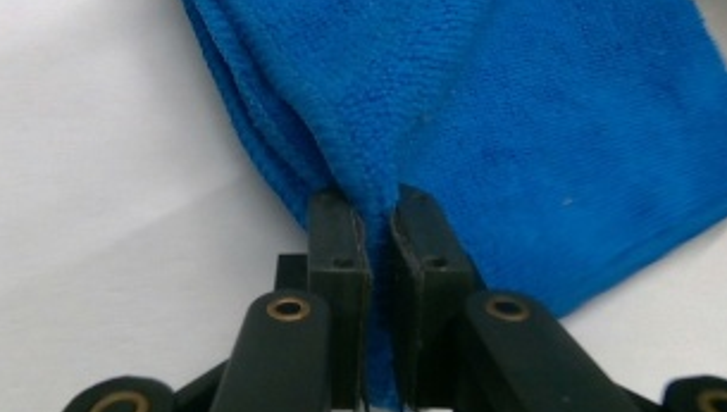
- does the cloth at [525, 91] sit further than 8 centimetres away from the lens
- yes
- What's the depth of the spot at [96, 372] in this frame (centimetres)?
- roughly 10.4 centimetres
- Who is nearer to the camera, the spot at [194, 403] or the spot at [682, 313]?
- the spot at [194, 403]
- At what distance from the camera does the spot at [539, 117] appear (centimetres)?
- roughly 15.1 centimetres
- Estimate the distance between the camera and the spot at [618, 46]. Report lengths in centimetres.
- roughly 17.1 centimetres
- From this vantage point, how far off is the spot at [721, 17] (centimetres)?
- roughly 21.4 centimetres
